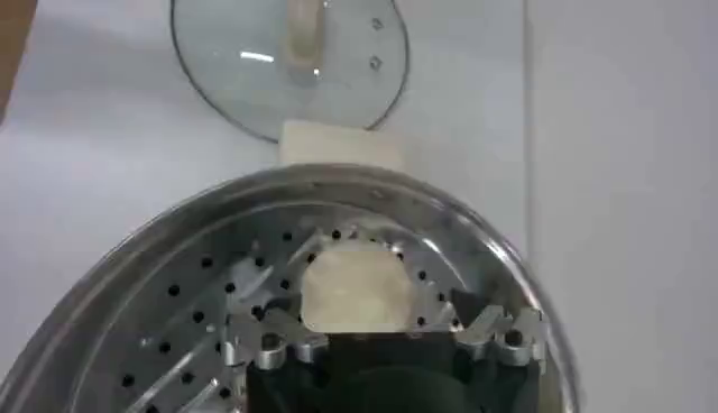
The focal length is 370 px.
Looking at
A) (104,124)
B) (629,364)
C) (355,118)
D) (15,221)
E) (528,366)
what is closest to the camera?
(528,366)

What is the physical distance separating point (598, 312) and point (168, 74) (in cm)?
61.7

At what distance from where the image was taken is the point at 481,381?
0.12m

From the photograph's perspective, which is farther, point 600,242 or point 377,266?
point 600,242

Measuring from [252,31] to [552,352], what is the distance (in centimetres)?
43.8

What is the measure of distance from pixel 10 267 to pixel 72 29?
9.54 inches

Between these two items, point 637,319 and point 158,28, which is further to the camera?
point 637,319

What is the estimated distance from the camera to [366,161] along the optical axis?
8.81 inches

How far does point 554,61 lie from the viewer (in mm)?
569

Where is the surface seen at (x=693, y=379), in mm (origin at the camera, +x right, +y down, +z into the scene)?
(486, 245, 530)

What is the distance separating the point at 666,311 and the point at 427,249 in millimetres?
501

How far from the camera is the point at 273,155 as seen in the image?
1.345ft

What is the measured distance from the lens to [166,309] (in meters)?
0.22

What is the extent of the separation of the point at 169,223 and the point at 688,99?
2.839 ft

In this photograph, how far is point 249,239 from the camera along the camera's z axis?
0.24 metres

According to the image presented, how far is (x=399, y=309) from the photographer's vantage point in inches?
8.67

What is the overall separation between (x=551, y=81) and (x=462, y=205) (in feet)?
1.50

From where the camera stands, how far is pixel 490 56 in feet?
1.75

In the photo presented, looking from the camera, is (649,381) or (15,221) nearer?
(15,221)

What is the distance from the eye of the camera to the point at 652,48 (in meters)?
0.65

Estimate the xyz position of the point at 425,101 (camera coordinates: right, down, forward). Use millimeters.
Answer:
(85, -146, 484)

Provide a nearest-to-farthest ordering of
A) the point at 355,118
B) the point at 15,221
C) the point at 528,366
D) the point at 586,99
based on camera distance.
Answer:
the point at 528,366, the point at 15,221, the point at 355,118, the point at 586,99

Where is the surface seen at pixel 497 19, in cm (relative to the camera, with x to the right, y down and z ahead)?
(20.7, -29.2, 55.1)
